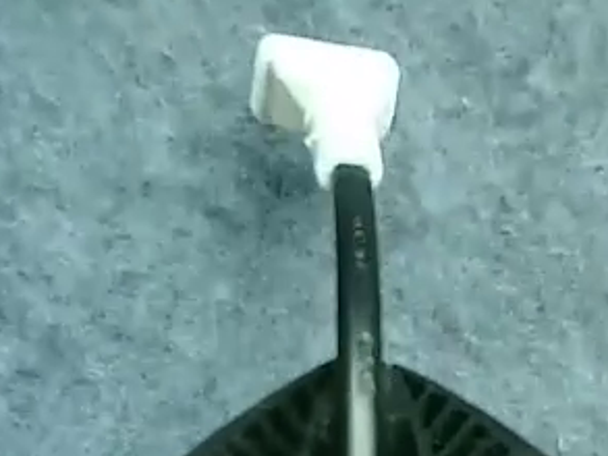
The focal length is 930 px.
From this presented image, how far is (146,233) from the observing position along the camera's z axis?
18.5 centimetres

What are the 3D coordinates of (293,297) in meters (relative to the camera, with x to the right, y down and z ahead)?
(-0.002, 0.014, 0.186)

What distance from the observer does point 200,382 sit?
0.629 ft

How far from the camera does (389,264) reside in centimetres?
18.3

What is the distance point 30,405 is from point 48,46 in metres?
0.07

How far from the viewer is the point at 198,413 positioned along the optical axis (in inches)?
7.62

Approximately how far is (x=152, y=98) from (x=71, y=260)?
0.115 ft

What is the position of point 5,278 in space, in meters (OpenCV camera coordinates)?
(-0.056, 0.010, 0.189)

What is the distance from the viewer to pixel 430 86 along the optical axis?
0.571 feet

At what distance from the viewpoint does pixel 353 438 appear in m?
0.11

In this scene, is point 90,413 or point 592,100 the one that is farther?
point 90,413

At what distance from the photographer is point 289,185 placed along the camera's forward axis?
0.18m

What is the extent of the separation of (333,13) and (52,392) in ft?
0.30

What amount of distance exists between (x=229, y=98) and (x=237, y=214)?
0.02m

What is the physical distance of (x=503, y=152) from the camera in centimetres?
17.6

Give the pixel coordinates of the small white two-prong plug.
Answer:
(324, 98)
